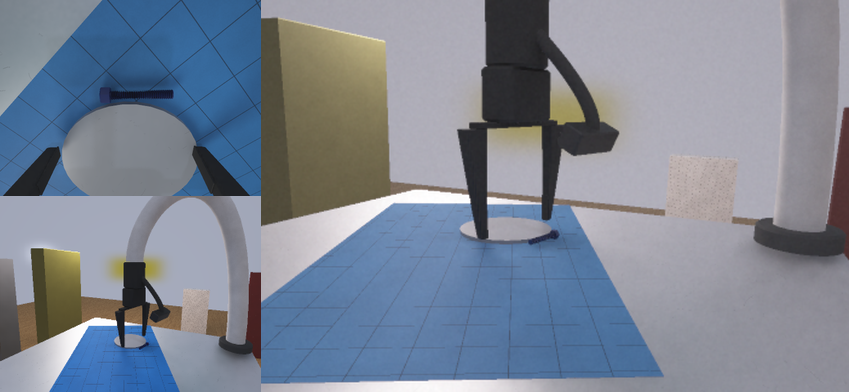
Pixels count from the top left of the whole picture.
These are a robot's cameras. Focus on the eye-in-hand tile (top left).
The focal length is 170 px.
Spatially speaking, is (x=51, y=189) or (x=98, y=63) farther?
(x=51, y=189)

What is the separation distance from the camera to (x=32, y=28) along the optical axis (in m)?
0.093

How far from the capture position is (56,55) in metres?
0.099

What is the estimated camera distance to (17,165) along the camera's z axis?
0.138m

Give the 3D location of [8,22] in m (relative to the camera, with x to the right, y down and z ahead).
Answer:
(-0.067, -0.041, 0.092)

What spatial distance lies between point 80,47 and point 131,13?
1.35 inches

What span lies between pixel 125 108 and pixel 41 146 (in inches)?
2.92

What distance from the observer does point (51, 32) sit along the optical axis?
9.4 centimetres

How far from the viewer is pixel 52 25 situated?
92 millimetres

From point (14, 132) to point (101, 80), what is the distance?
0.257 ft

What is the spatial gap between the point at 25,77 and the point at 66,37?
3.8cm

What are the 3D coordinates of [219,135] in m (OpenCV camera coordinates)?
(0.065, 0.028, 0.124)

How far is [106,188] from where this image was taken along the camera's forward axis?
0.143 meters

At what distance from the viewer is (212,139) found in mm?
125

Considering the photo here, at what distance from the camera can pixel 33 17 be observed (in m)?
0.091

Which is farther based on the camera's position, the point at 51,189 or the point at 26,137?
the point at 51,189

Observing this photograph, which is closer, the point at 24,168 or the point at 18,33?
the point at 18,33

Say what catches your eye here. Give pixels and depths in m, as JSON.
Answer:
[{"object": "bolt", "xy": [111, 95], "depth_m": 0.102}, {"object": "coaster", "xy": [129, 152], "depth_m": 0.126}]
